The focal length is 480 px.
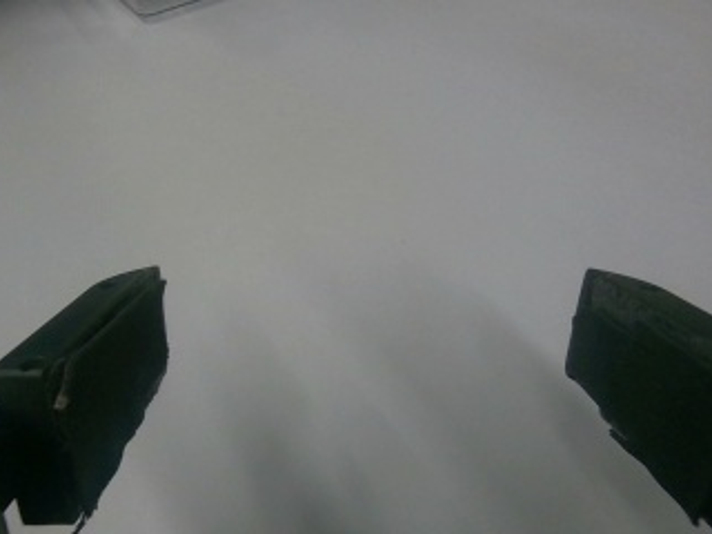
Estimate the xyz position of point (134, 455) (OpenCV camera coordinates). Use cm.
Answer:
(-6.8, 5.7, 14.1)

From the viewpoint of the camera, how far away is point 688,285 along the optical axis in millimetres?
184

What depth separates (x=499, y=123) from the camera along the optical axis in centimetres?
24.6

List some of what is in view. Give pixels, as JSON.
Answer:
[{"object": "tray", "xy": [170, 7]}]

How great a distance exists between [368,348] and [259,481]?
0.06 meters

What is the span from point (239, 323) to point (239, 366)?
1.7cm

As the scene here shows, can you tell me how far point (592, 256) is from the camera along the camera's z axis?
192 millimetres

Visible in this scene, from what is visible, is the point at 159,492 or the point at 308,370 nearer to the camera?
the point at 159,492

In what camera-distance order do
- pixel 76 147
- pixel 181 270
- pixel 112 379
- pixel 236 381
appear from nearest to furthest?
pixel 112 379
pixel 236 381
pixel 181 270
pixel 76 147

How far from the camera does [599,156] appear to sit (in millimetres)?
230

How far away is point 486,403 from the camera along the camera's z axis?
15.4 centimetres

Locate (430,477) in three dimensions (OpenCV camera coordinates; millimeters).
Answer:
(21, 60, 140)

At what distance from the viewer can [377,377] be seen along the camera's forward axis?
0.16 metres

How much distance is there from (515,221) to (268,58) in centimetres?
18.1

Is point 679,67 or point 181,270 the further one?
point 679,67

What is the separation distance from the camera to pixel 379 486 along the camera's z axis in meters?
0.14

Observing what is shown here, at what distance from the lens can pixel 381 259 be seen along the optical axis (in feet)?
0.63

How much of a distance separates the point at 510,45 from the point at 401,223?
6.43 inches
